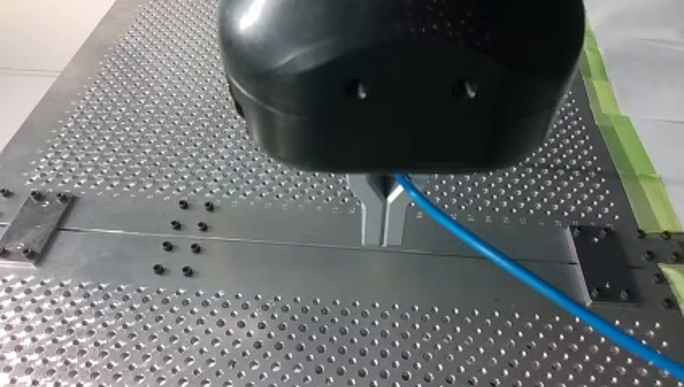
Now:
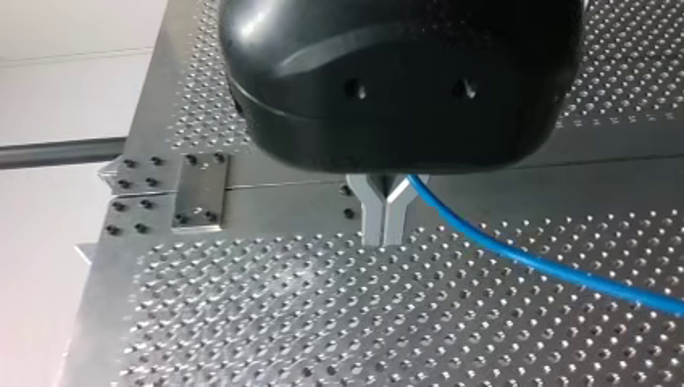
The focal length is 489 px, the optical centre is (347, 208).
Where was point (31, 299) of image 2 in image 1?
out of view
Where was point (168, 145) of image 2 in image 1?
[24, 179]
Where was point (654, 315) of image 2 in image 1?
out of view
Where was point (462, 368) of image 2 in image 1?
out of view
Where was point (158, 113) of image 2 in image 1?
[28, 147]
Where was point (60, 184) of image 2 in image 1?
hidden
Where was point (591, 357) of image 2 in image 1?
out of view
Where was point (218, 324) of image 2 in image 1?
out of view
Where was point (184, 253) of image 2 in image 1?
out of view
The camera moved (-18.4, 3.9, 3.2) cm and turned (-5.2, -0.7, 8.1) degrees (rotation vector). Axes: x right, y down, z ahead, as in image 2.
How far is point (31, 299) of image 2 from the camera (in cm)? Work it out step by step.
Same point in image 1: out of view, so can't triangulate
Depth ≈ 130.5 cm
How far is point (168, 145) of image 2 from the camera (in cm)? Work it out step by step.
Same point in image 1: (24, 179)
Lens distortion: small
With the camera's turn undone = (24, 179) rotated by (5.2, 0.7, -8.1) degrees = (27, 180)
Shift in x = 27 - 168 = -141 px
Pixels from centre = 27 - 347 = -320 px
Depth = (focal length · move right - pixels from centre · move ahead) / shift = (489 · (-18.4) - (-320) · 3.2) / (-141) = (-8997.6 - (-1024)) / (-141) = -7973.6 / (-141) = 56.6 cm
